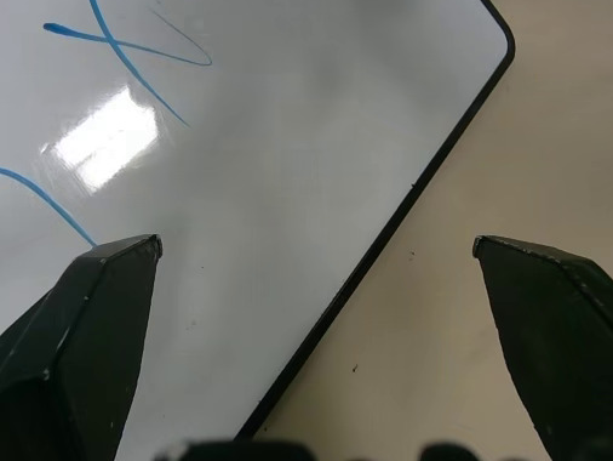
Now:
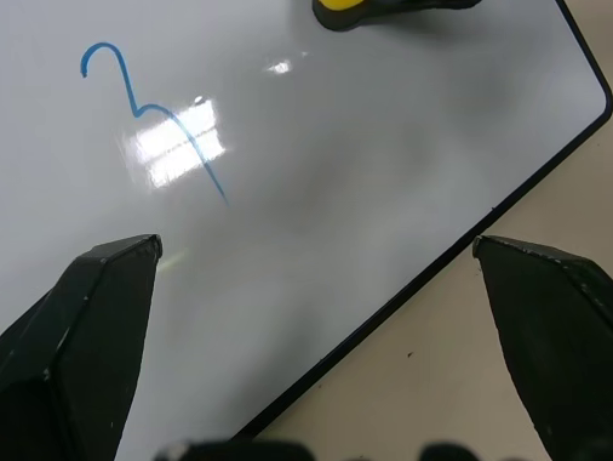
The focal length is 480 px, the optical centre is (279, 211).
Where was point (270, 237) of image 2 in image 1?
[203, 295]
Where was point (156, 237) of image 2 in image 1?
on the gripper
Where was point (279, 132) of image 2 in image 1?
[187, 175]
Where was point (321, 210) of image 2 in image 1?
[254, 249]
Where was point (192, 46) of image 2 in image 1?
[62, 101]
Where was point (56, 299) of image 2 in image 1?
on the gripper
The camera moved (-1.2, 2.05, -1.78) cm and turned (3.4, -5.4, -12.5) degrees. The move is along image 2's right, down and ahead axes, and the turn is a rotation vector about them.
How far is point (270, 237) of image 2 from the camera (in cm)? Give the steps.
Same point in image 1: (203, 295)
Lens distortion: small
Without the rotation = (203, 295) rotated by (-3.4, 5.4, 12.5) degrees = (229, 310)
Parallax in y = 310 - 237 = 73 px
Pixels from centre = 310 - 211 = 99 px
Depth = (focal length · move down - pixels from centre · move ahead) / parallax = (480 · 2.05 - 99 · (-1.78)) / 73 = (984 - (-176.22)) / 73 = 1160.22 / 73 = 15.9 cm
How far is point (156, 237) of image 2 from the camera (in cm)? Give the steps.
Same point in image 1: it moves with the camera, so can't triangulate
Depth ≈ 10.6 cm
